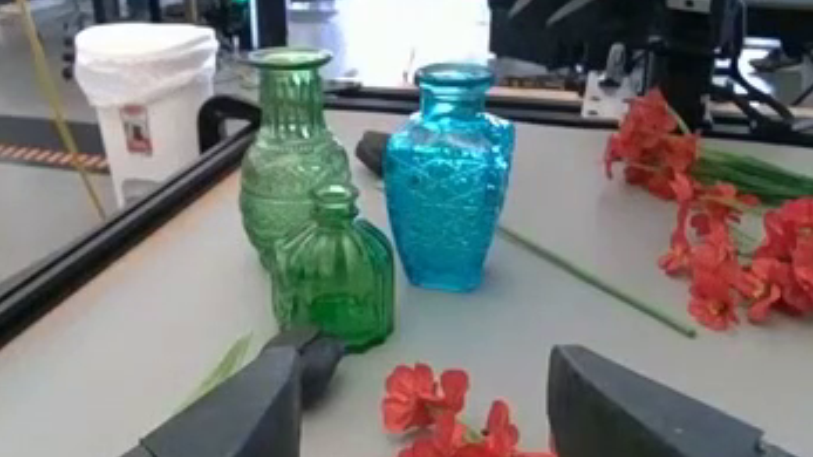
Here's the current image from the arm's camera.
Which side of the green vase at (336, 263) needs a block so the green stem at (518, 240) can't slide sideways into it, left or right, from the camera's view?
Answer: right
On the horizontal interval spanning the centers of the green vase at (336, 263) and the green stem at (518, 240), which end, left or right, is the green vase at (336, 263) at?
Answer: left
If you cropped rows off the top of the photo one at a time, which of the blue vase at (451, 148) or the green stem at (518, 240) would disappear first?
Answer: the blue vase
